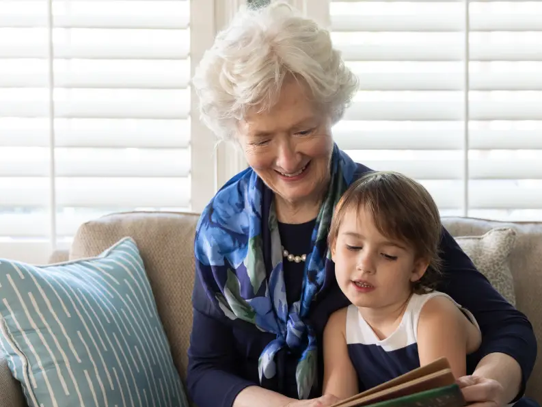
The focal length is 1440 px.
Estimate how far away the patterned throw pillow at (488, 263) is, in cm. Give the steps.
Endpoints: (459, 236), (514, 306)
Real span: about 16.4 cm
Span in the image = sqrt((514 - 459)^2 + (306 - 236)^2) = 89 px
Distance from the camera = focal length * real span / span in the image = 1440 * 16.4 / 89 = 265.3 cm
